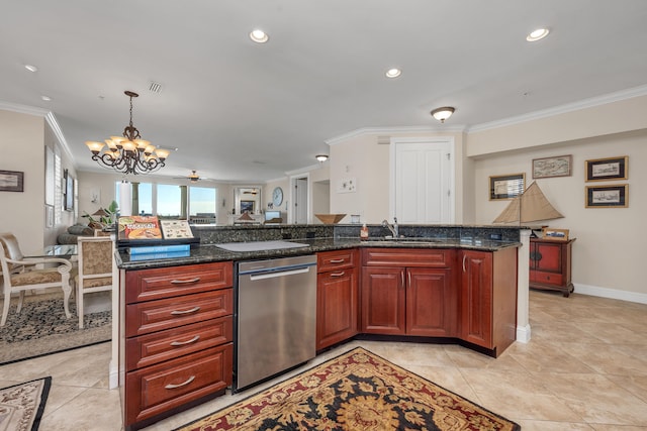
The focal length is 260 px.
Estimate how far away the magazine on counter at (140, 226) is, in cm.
172.4
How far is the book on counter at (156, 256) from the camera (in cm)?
160.4
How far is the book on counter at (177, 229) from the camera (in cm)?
186.3
